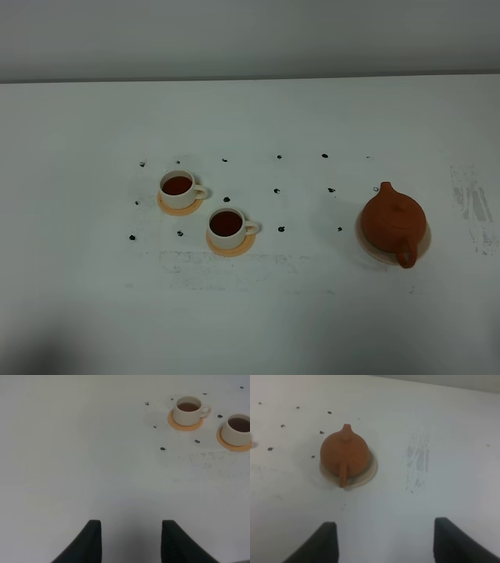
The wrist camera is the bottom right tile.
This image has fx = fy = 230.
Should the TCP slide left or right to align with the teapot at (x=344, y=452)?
left
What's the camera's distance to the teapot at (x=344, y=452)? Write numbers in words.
three hundred ninety-six millimetres
